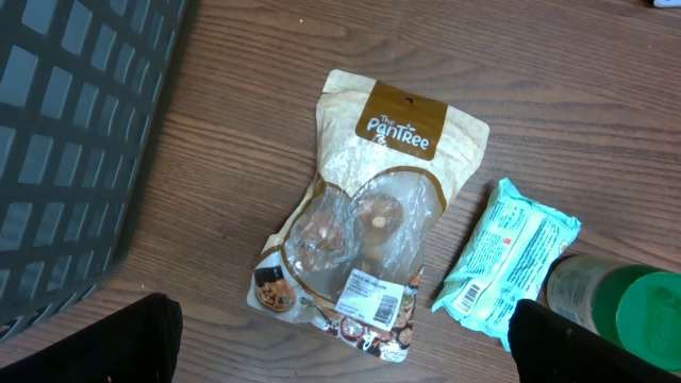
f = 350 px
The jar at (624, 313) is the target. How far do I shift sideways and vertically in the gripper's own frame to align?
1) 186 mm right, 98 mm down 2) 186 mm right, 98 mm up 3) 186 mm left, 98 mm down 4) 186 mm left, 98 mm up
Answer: 1)
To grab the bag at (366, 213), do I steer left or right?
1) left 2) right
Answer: 2)
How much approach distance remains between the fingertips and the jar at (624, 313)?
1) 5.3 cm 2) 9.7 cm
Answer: 2)
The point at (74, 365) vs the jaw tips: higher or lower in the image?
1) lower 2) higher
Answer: 1)
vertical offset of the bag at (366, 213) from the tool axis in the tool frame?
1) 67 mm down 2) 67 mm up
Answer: 1)
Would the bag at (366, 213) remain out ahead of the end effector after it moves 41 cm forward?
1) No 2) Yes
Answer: 1)
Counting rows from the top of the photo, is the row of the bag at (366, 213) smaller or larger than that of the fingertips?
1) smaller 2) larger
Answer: 1)
